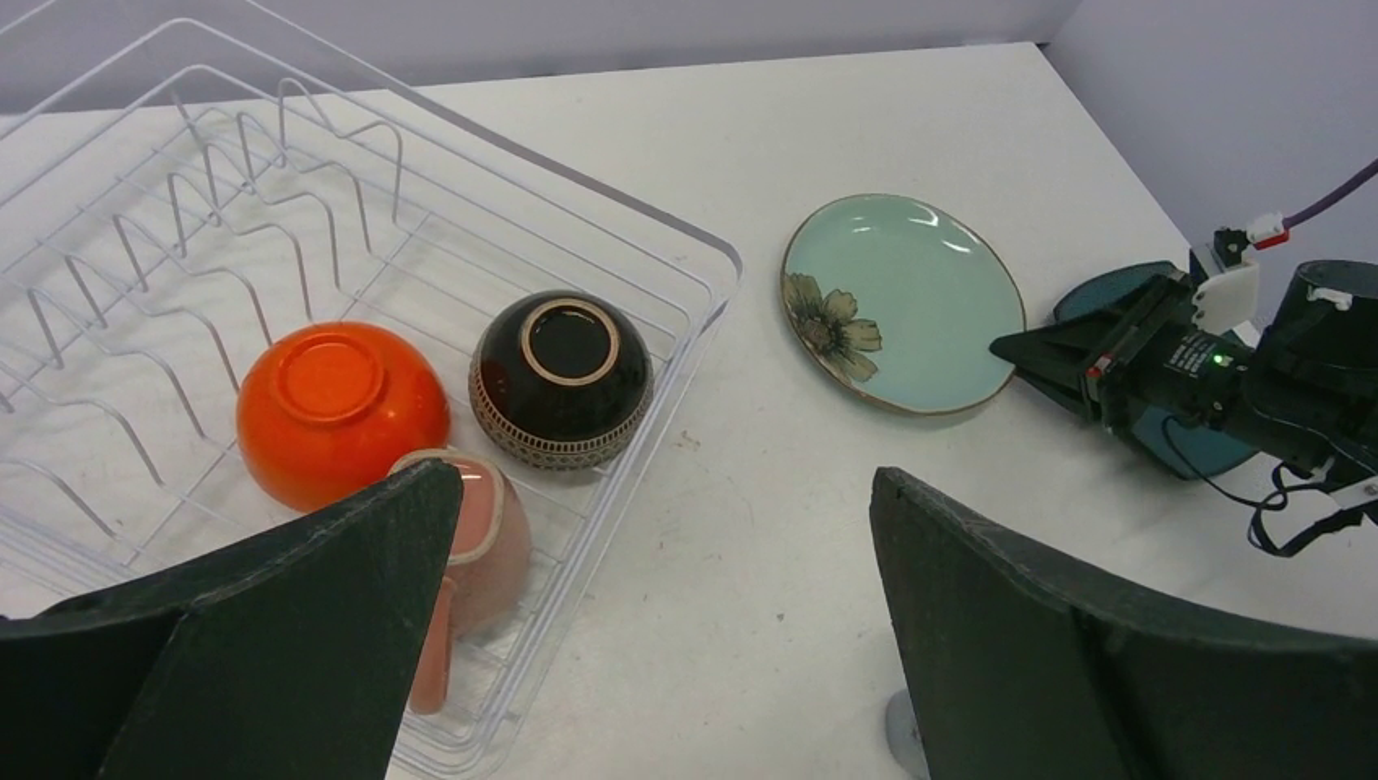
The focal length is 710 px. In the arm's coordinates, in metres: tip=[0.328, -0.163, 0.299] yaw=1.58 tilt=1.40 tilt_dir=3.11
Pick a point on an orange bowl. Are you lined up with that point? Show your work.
Orange bowl: at (342, 397)
Going straight down, the gripper lands at: (553, 669)
Error right in the picture ≈ -0.123 m
Error up in the picture ≈ 0.109 m
Picture right, in the arm's axes = (cos(yaw), sin(yaw)) = (cos(1.58), sin(1.58)) = (-0.009, 1.000)
Picture up, in the arm's axes = (-sin(yaw), cos(yaw)) = (-1.000, -0.009)
Move = error right × picture right + error up × picture up = -0.123 × (-0.009, 1.000) + 0.109 × (-1.000, -0.009) = (-0.108, -0.124) m
Target = tip + move = (0.328, -0.163) + (-0.108, -0.124) = (0.220, -0.287) m
Length of the move = √((-0.108)² + (-0.124)²) = 0.164 m
Lined up (within 0.02 m)? 0.164 ≥ 0.02, so no
